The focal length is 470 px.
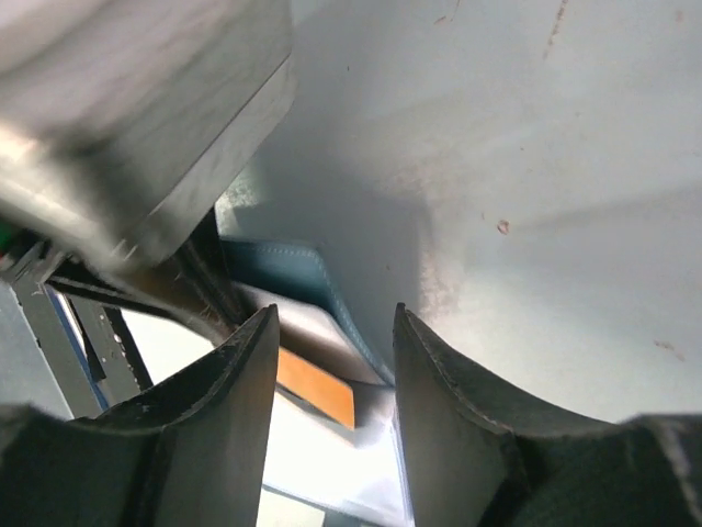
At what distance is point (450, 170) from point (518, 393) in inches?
3.52

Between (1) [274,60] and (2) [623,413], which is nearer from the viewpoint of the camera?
(1) [274,60]

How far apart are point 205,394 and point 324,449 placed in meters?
0.157

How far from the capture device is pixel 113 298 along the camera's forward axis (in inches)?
7.06

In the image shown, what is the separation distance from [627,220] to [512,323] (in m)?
0.048

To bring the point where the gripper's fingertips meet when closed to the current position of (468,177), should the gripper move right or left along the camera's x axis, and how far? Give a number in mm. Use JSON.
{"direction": "right", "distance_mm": 43}

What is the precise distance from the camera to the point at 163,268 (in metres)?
0.139

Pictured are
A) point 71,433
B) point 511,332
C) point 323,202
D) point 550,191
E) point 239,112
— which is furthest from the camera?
point 323,202

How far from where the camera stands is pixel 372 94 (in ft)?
0.526

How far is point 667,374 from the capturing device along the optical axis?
0.463 ft

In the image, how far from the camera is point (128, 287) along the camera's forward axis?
5.04 inches

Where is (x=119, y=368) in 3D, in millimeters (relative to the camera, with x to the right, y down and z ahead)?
(-161, 73, 322)

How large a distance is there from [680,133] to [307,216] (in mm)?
125

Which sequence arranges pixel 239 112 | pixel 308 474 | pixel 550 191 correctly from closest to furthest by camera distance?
pixel 239 112, pixel 550 191, pixel 308 474

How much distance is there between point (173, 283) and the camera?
14.6 centimetres

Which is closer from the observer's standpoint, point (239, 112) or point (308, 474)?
point (239, 112)

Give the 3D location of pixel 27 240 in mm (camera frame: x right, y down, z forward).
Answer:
(-63, -4, 89)

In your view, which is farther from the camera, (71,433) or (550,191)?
(550,191)

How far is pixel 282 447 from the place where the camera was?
0.796 feet

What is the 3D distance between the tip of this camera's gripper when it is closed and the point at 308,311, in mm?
28

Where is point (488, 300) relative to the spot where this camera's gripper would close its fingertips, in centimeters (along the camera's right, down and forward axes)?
(5.2, -0.4, 1.3)

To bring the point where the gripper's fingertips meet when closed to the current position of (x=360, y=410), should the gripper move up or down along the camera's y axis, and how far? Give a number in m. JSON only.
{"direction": "down", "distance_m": 0.045}

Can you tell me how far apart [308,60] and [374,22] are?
0.094 feet

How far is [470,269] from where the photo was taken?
0.533ft

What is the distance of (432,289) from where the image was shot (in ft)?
0.568

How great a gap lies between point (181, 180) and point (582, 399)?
0.150m

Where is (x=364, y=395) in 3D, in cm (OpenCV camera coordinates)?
(0.5, 5.5, 19.6)
